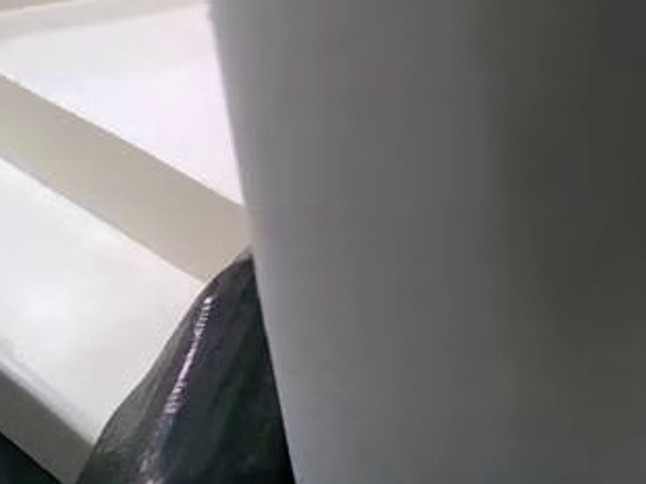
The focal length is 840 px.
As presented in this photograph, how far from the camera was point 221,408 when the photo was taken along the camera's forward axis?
6.3 cm

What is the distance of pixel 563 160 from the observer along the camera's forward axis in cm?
4.9

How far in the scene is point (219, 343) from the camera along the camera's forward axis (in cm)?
6.8

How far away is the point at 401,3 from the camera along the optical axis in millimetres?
48

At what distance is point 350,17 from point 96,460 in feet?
0.119

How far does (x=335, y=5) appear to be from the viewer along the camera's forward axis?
1.98 inches

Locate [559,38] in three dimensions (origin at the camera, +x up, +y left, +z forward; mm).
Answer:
(11, -13, 45)

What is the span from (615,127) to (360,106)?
0.052 ft

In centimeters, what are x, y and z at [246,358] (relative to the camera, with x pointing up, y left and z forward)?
(-0.9, 0.6, 6.6)

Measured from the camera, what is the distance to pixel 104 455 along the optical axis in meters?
0.064

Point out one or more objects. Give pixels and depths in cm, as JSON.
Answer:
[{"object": "tube", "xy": [588, 88], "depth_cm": 4.6}]

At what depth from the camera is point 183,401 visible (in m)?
0.064

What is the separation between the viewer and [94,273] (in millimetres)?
152
